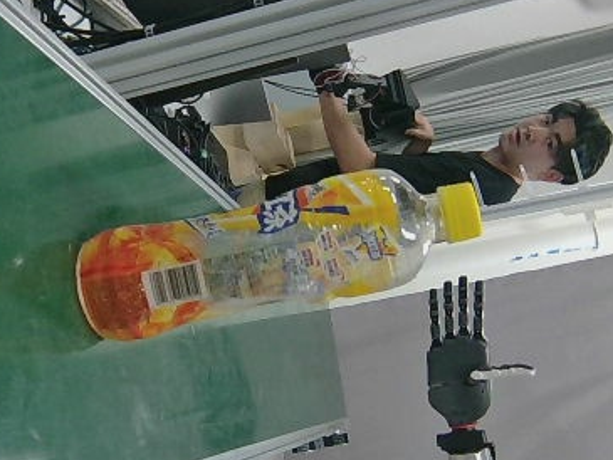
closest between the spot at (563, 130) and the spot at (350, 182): the spot at (350, 182)
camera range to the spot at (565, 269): 179 centimeters
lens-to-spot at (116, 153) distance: 52 centimeters
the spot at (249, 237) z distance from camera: 41 centimeters
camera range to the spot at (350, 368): 183 centimeters
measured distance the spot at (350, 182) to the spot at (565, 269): 148 centimeters
